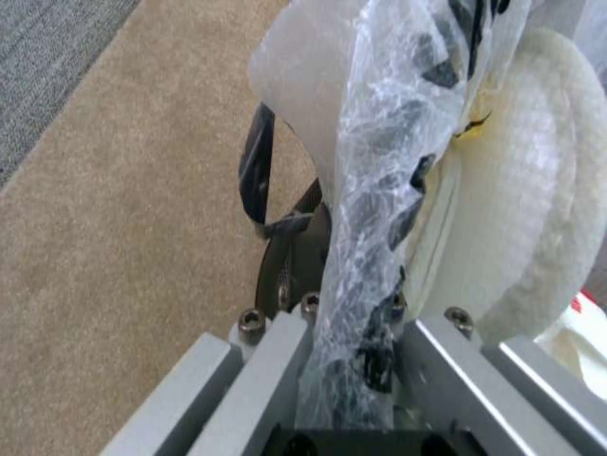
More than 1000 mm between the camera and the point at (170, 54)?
No
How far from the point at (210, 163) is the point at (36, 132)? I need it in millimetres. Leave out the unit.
224
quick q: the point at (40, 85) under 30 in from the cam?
Yes
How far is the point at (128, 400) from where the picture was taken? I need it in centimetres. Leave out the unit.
31.5
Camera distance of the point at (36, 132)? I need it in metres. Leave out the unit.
0.400
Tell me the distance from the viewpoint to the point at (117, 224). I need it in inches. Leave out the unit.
14.7
